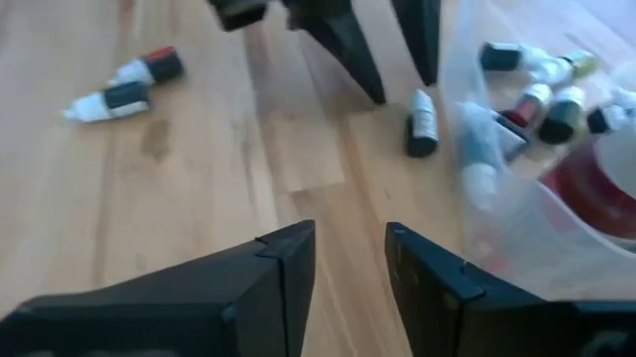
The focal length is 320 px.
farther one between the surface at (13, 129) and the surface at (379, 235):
surface at (13, 129)
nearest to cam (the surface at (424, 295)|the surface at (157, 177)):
surface at (424, 295)
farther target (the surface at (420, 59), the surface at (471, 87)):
surface at (471, 87)
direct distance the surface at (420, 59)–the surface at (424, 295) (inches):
6.4
